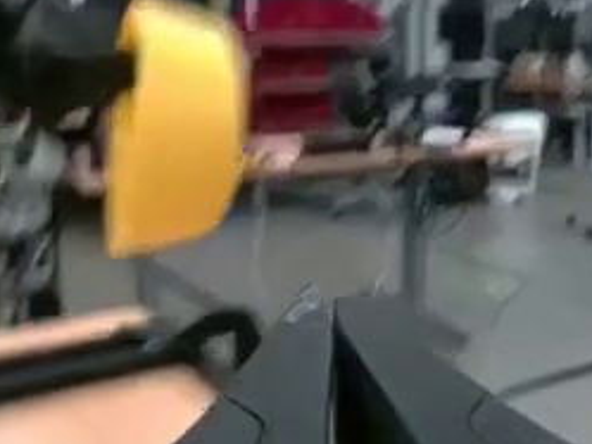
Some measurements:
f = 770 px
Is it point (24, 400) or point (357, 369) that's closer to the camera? point (357, 369)
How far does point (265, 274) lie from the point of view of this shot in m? 3.740 metres
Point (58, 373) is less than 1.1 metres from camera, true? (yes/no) yes
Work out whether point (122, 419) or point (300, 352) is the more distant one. point (122, 419)
